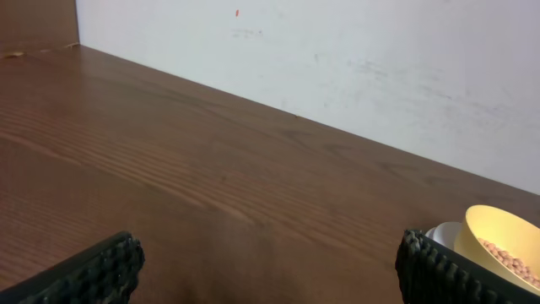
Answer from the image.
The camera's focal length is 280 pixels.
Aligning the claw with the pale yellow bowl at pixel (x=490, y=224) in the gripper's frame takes 27 centimetres right and 15 centimetres down.
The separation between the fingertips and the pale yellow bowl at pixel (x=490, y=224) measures 36 centimetres.
